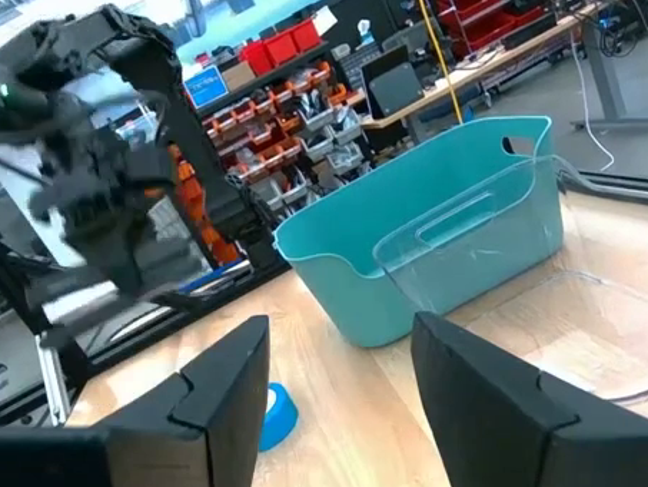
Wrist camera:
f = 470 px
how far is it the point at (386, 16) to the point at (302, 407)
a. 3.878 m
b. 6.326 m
a
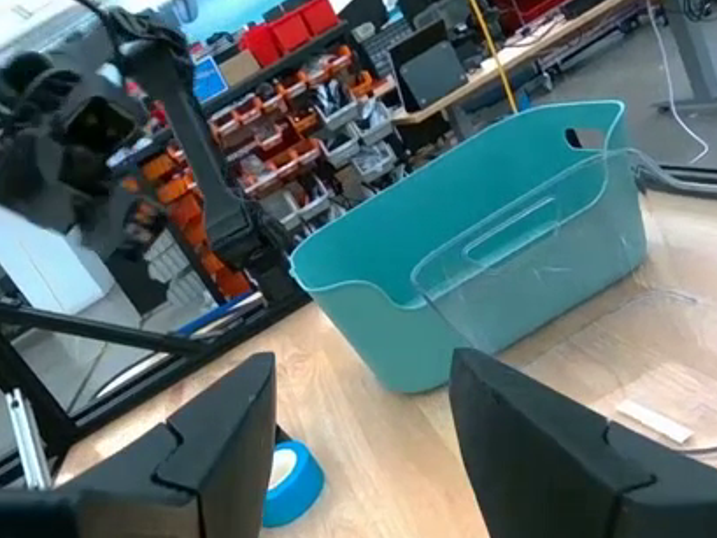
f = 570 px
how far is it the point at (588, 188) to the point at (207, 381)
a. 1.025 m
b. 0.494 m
b
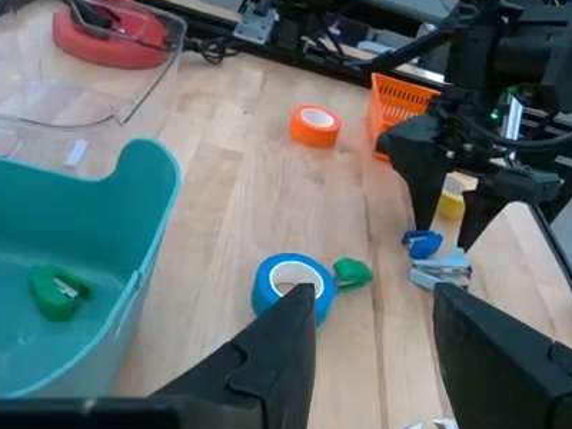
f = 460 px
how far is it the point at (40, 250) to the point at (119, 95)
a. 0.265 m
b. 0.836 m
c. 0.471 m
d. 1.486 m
a
